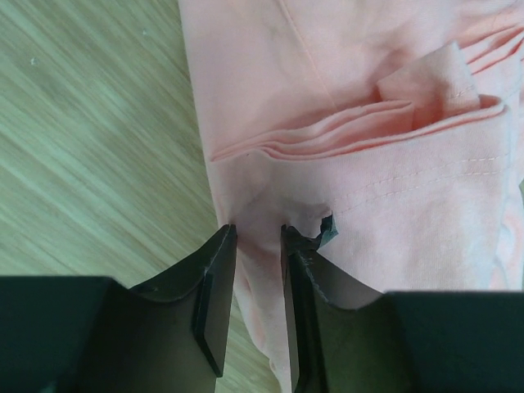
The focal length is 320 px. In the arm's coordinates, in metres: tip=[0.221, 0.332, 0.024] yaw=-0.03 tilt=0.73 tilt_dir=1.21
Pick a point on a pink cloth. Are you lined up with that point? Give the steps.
Pink cloth: pixel (372, 112)
Where the gripper would land if it went straight down: (257, 234)
Error right in the picture: about 0.041 m
Error up in the picture: about 0.055 m
Picture right, in the arm's axes = (cos(yaw), sin(yaw)) = (cos(-0.03), sin(-0.03)) = (1.000, -0.030)
Picture up, in the arm's axes = (-sin(yaw), cos(yaw)) = (0.030, 1.000)
Move = error right * picture right + error up * picture up = 0.041 * (1.000, -0.030) + 0.055 * (0.030, 1.000) = (0.043, 0.054) m
Goal = tip + move = (0.221, 0.332) + (0.043, 0.054) = (0.264, 0.386) m
Length of the move = sqrt(0.043^2 + 0.054^2) = 0.069 m
Lined up (within 0.02 m)? 0.069 >= 0.02, so no
